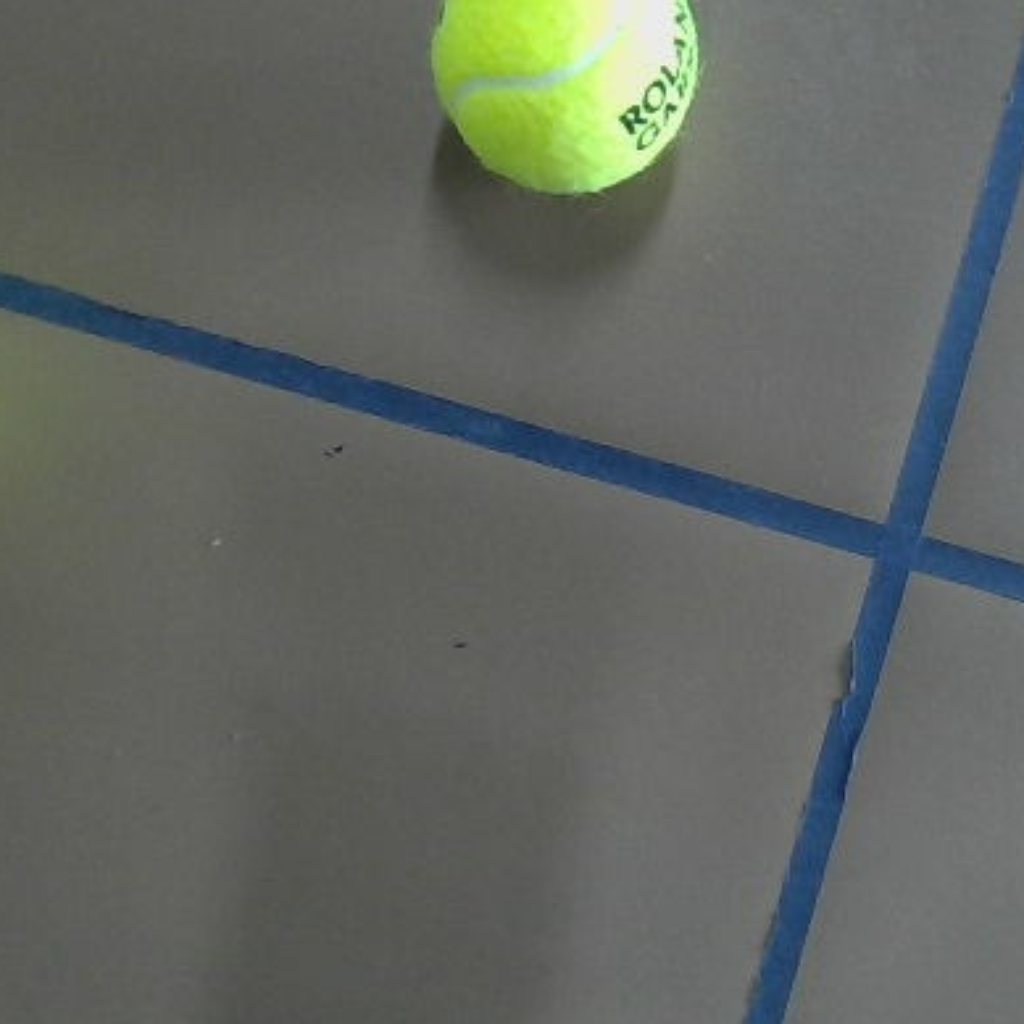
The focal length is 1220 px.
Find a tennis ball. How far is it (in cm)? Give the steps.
Position in the image: (567, 40)
Opposite edges: (433, 52), (696, 52)
Apparent size = 696 - 433 = 263 px
True size ≈ 6.4 cm
Distance = focal length · true size / apparent size = 1220 · 6.4 / 263 = 29.7 cm
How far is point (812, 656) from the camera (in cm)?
33.9
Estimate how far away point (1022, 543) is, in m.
0.340
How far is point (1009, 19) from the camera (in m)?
0.346
